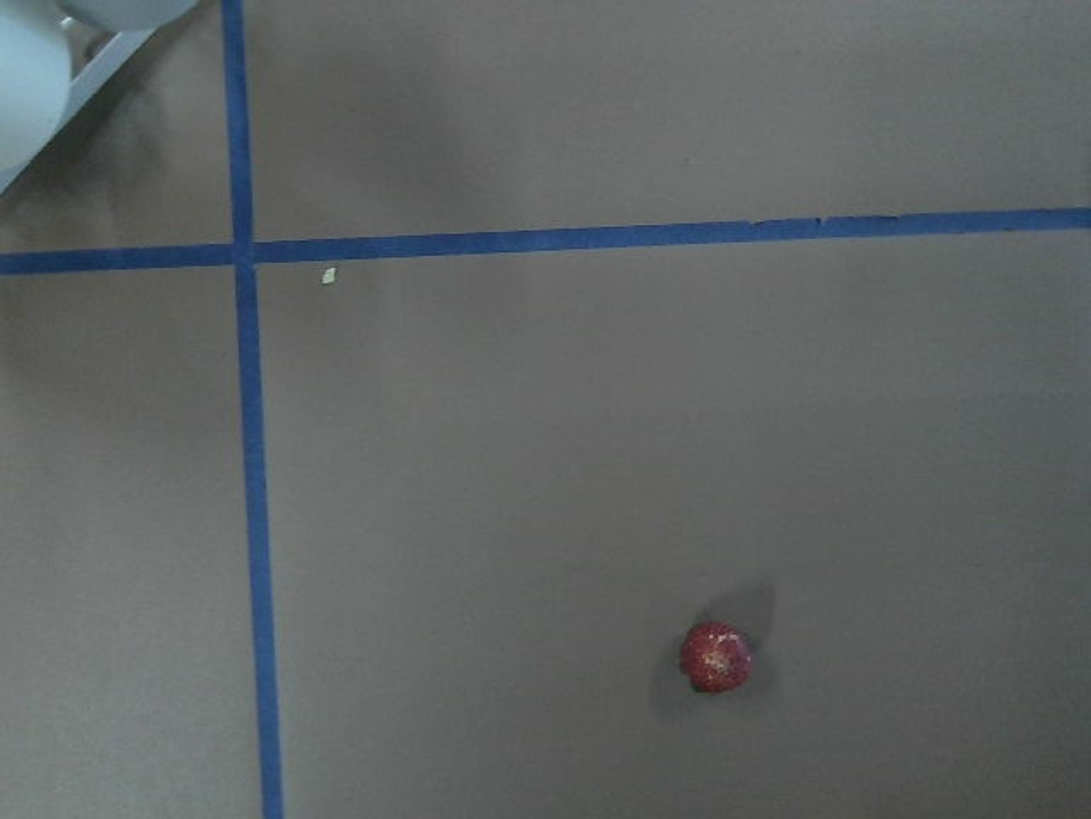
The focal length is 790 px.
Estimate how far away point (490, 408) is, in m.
0.37
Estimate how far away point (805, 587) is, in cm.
37.0
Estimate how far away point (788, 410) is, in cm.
36.7
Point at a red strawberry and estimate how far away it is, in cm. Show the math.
Position in the image: (713, 664)
Edges: (681, 656), (750, 656)
Size in the image = 750 − 681 = 69 px
True size ≈ 3.0 cm
Distance = focal length × true size ÷ size in the image = 790 × 3.0 ÷ 69 = 34.3 cm
